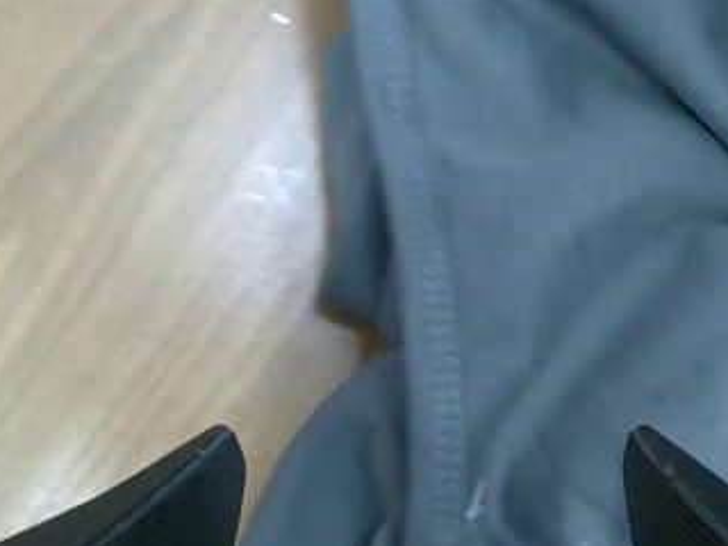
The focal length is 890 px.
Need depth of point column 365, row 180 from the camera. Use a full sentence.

Looking through the camera, point column 365, row 180 is about 21.7 cm away.

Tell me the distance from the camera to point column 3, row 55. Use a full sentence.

The scene depth at point column 3, row 55 is 22.4 cm.

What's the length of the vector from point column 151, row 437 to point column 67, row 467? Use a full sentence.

From point column 151, row 437 to point column 67, row 467 it is 2.0 cm.

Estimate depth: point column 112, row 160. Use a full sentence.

The distance between the lens and point column 112, row 160 is 22.4 cm.

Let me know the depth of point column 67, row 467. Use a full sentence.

Along the camera's viewing axis, point column 67, row 467 is 21.2 cm out.

